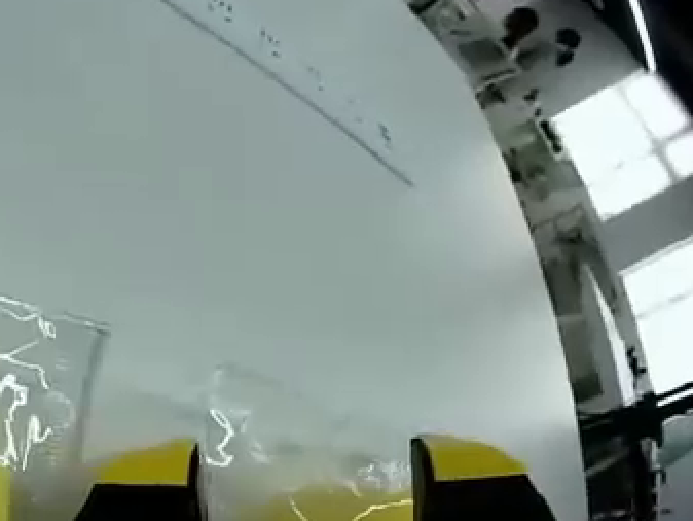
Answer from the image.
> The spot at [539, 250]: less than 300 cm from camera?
nope
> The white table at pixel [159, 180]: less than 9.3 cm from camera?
nope
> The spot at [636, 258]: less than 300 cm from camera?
nope
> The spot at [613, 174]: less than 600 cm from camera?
yep
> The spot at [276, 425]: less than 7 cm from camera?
nope
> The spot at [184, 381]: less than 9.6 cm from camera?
nope
